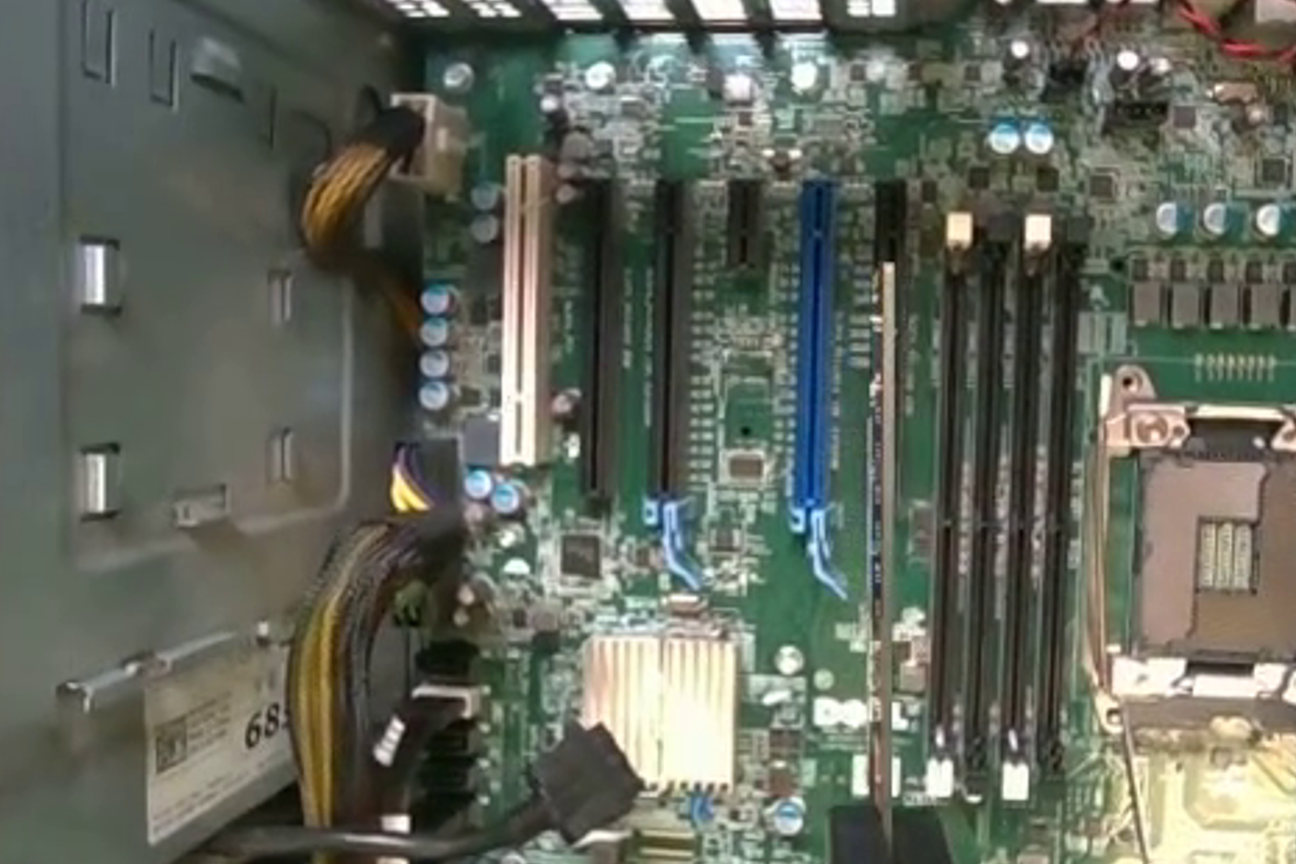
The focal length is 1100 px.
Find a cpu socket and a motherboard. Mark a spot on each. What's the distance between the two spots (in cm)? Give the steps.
Cpu socket: at (1227, 508), depth ≈ 30.3 cm
Motherboard: at (954, 416), depth ≈ 30.8 cm
Offset across the image ≈ 7.9 cm
Depth offset = 30.8 − 30.3 = 0.5 cm
Total distance = √(offset across the image² + depth offset²) = √(7.9² + 0.5²) = 7.9 cm
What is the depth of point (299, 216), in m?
0.267
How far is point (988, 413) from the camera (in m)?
0.305
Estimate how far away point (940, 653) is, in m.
0.309
